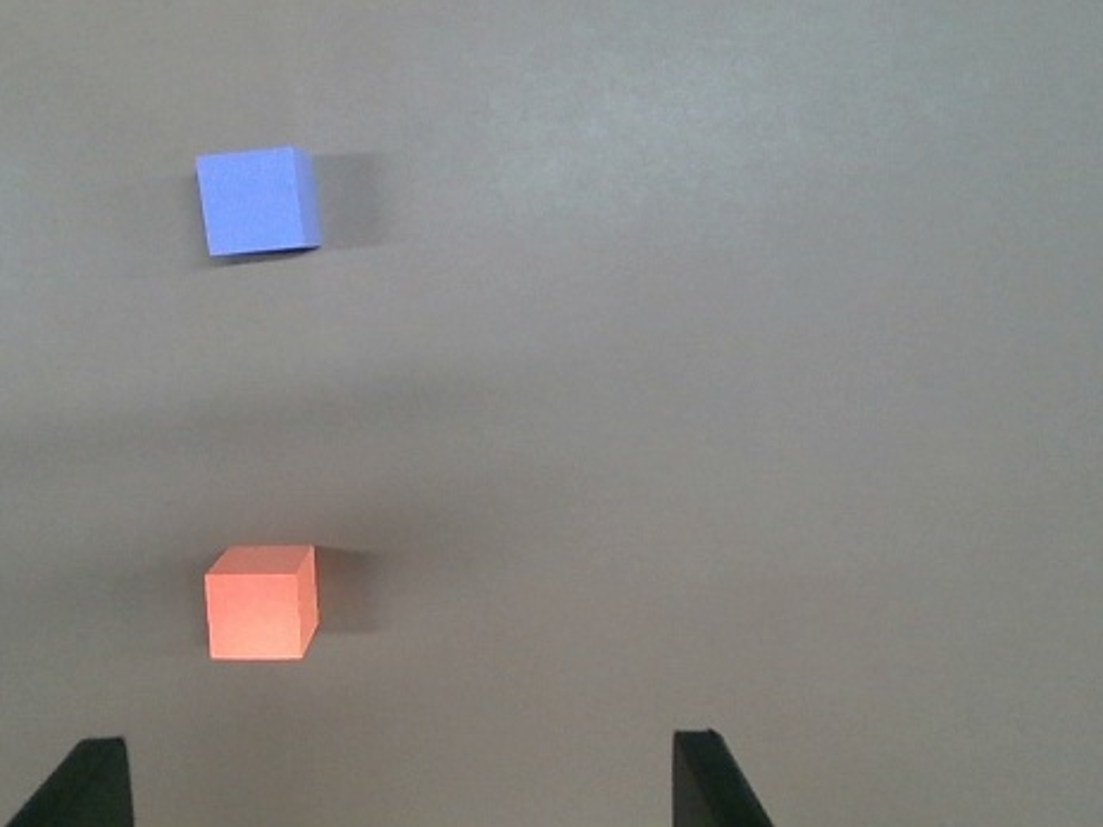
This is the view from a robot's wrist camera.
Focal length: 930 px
Should the operator aim the camera further left or right to push the blue block at 258,194 out of the frame sooner?
1. right 2. left
1
Which side should I shove the orange block at 258,587 from, left or right, so it slides out of the frame across the closer side edge?
1. left 2. right
2
